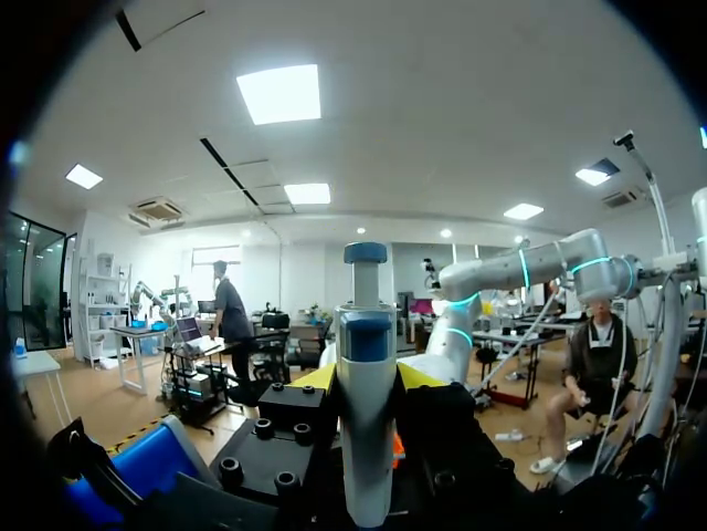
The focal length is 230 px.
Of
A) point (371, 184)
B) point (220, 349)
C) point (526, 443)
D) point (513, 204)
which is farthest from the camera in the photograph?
point (513, 204)

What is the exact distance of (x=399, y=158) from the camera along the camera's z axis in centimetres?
234.2

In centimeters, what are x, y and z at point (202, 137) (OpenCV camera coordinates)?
(-151.2, -129.8, 150.8)

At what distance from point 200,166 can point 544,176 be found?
426.8 centimetres

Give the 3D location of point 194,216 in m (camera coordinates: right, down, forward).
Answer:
(-3.025, -1.079, 3.284)

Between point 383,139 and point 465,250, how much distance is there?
4712 millimetres

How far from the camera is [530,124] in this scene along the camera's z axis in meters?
1.416

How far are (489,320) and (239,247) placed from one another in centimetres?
591.6

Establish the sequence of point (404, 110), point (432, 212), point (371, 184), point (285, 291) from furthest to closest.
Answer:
point (285, 291) > point (432, 212) > point (371, 184) > point (404, 110)

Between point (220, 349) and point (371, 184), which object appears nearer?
point (220, 349)

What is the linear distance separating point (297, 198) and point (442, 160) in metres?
2.035

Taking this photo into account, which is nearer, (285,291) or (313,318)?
(313,318)

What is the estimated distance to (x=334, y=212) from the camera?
12.510 feet

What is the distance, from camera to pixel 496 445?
124.2 centimetres

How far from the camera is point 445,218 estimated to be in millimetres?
4078

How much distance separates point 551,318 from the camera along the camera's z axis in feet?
8.638

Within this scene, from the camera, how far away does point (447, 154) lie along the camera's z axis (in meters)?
2.192

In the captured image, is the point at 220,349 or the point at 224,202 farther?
the point at 224,202

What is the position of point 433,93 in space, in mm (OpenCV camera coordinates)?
(528, -1406, 1337)

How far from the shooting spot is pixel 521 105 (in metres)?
1.225

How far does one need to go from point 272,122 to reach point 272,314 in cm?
197.0

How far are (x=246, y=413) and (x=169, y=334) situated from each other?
1.269 meters

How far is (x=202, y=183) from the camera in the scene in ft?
7.550
